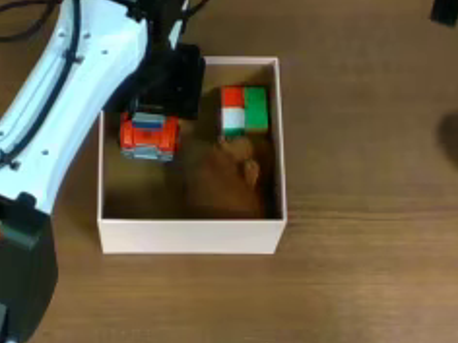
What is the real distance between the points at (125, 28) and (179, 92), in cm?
19.9
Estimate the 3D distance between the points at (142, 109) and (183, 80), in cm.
4.7
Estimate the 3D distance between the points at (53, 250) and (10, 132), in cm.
8.4
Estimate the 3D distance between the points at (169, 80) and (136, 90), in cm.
3.4
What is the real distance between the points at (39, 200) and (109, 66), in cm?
11.8
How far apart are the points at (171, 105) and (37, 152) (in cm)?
26.2
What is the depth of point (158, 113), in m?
0.844
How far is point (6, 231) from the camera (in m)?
0.556
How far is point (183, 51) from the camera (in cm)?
83.9
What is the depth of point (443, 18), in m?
0.704
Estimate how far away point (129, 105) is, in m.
0.835
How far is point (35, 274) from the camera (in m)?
0.578
